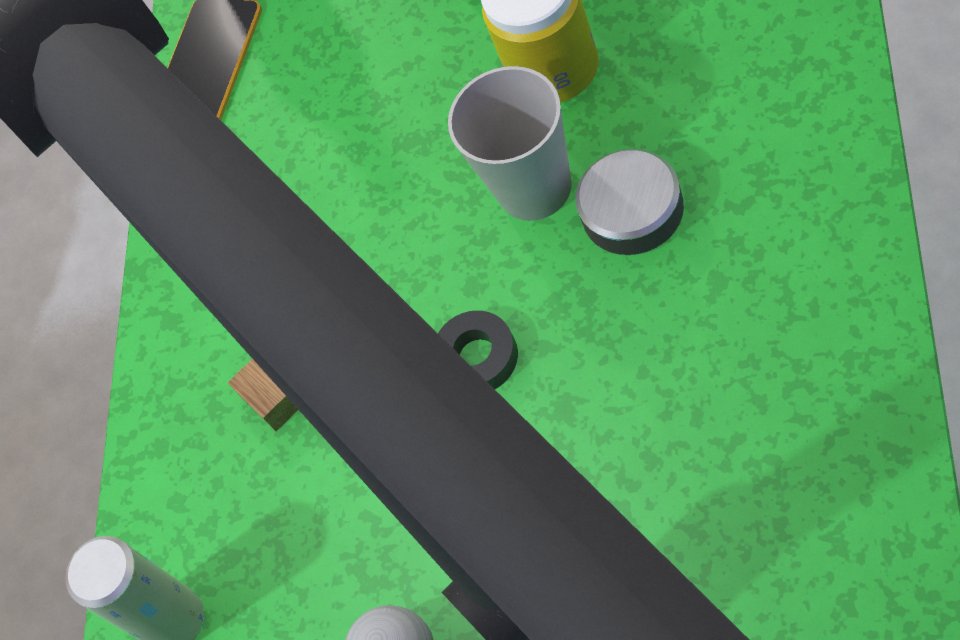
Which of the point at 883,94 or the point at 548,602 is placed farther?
the point at 883,94

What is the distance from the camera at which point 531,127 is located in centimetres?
129.8

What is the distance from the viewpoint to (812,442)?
1.160m

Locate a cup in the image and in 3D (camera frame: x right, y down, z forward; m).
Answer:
(509, 130), at (0.025, -0.158, 1.300)

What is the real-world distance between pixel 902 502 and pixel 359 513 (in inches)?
16.29

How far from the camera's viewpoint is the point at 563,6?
125.8 cm

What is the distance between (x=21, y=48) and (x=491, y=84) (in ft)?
2.370

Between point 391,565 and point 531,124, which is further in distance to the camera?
point 531,124

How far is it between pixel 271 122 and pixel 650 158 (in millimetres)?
369

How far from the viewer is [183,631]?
1.191 m

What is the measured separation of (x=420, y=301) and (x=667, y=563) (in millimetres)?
840

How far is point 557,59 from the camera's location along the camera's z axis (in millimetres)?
1295

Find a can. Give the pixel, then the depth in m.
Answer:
[630,201], 1.251 m

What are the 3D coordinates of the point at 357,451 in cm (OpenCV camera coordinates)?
(-4.0, 4.3, 50.5)

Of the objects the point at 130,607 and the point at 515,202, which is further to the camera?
the point at 515,202

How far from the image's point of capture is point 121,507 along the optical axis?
1.283 metres

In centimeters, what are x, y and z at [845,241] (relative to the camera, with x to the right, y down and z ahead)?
(28.8, -6.2, 122.7)

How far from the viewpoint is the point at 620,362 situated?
4.032 feet

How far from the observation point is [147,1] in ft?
8.475
